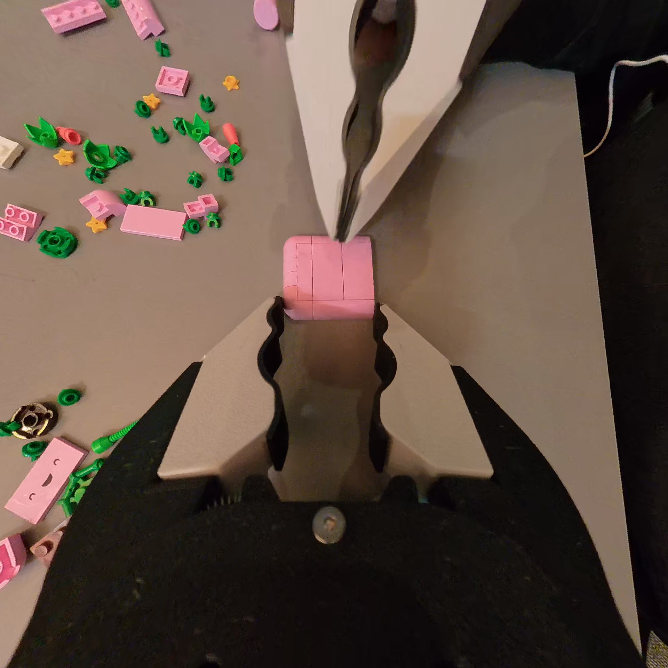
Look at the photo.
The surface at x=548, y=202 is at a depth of 7.1 inches.
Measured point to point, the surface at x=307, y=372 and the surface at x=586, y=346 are 6.3 inches apart.
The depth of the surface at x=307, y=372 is 5.8 inches.
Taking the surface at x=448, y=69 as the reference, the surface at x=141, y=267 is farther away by 2.4 inches.
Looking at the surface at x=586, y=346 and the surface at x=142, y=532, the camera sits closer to the surface at x=142, y=532.
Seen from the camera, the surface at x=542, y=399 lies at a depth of 6.0 inches.
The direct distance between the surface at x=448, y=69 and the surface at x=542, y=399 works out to 6.1 inches.
